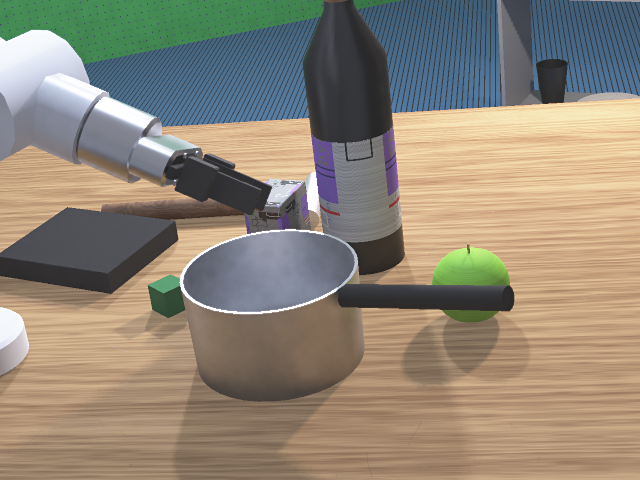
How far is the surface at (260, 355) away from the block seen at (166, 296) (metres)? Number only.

0.21

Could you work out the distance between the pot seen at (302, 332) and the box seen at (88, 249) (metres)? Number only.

0.40

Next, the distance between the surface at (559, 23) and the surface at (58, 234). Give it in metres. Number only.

3.41

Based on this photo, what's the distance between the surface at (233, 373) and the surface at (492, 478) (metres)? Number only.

0.27

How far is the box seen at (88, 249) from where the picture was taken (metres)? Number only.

1.44

